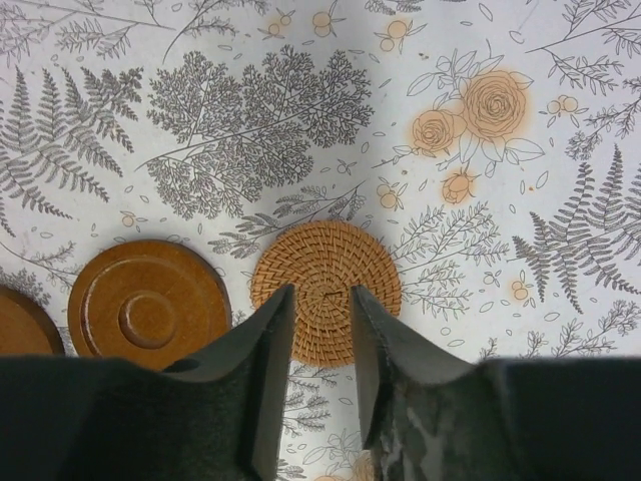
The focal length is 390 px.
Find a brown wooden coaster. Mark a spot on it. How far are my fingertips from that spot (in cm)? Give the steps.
Where the fingertips would meet: at (322, 294), depth ≈ 14.9 cm
Brown wooden coaster: at (147, 303), depth ≈ 26.4 cm
Forward = object depth − fingertip depth = 26.4 − 14.9 = 11.5 cm
Right of the fingertips ≈ -11.8 cm
Down from the fingertips ≈ 2.1 cm
Straight-line distance = √(forward² + right² + down²) = √(11.5² + (-11.8)² + 2.1²) = 16.6 cm
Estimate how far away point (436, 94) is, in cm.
24.8
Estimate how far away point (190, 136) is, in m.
0.26
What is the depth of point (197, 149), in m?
0.26
